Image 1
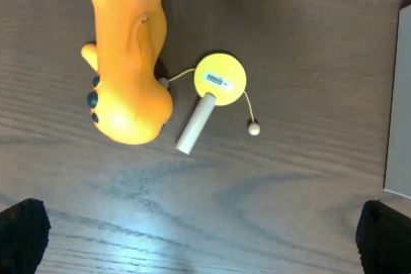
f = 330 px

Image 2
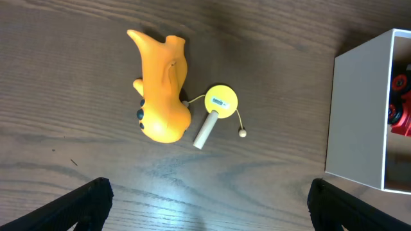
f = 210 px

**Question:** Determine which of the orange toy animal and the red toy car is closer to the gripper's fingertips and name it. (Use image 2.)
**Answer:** orange toy animal

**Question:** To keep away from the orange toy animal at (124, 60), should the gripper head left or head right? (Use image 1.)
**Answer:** right

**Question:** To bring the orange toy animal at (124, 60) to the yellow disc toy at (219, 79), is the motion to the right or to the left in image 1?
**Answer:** right

